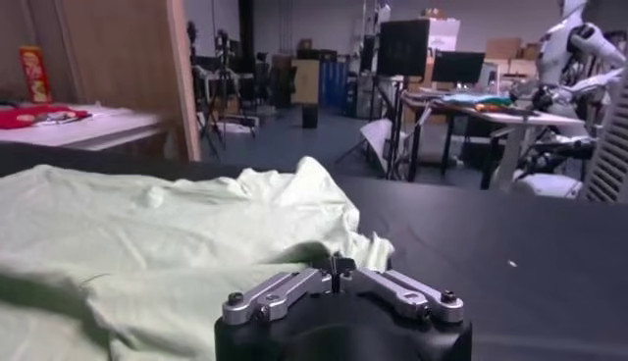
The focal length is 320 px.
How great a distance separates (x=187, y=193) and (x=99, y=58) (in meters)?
1.327

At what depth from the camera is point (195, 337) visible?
208 mm

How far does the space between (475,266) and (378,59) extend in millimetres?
2020

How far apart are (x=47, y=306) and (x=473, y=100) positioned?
1.715m

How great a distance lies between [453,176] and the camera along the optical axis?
3.104 m

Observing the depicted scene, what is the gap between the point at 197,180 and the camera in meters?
0.514

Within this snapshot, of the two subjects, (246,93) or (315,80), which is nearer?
(246,93)

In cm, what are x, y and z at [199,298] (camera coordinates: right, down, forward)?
(-9.1, 8.8, 25.1)

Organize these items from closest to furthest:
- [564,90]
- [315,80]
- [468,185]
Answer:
1. [564,90]
2. [468,185]
3. [315,80]

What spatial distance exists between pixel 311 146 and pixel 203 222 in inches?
144.94

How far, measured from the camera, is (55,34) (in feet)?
4.406

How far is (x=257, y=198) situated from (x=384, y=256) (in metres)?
0.202

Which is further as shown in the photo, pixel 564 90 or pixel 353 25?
pixel 353 25

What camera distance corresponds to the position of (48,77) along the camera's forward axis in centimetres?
140.9

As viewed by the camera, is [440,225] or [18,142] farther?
[18,142]

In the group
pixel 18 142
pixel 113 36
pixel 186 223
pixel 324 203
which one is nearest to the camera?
pixel 186 223

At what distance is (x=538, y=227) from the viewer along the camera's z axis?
401 millimetres

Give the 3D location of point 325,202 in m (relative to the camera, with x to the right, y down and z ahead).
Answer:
(0.012, 0.022, 0.432)

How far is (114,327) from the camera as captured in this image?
0.684 feet

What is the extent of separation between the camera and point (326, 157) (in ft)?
11.692

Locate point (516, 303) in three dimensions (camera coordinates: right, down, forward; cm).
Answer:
(17.0, 10.0, 27.1)

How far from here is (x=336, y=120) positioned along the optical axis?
5.773m

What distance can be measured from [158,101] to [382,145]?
218.3 centimetres
